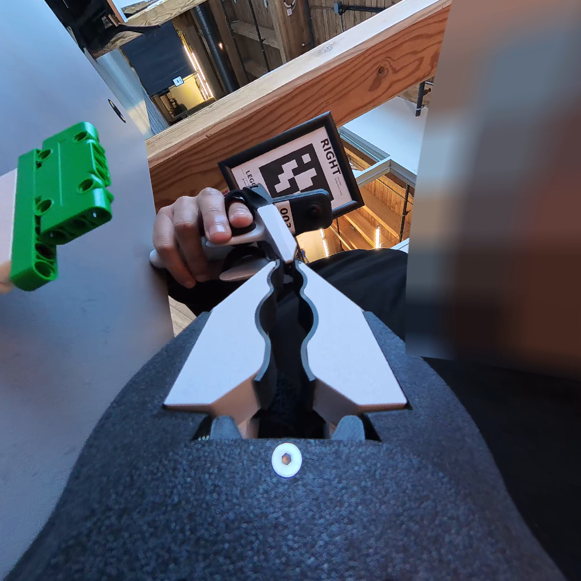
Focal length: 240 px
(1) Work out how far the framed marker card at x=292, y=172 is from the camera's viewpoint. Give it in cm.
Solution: I'd estimate 63.2 cm.
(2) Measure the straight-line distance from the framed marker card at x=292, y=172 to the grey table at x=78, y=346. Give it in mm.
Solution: Best guess: 619 mm.
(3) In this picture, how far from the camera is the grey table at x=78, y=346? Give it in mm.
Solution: Somewhere near 120 mm.
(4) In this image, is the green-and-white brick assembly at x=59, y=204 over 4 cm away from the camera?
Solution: yes
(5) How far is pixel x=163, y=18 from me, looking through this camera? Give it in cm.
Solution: About 348.5 cm from the camera.
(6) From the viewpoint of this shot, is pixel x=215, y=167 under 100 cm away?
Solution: yes
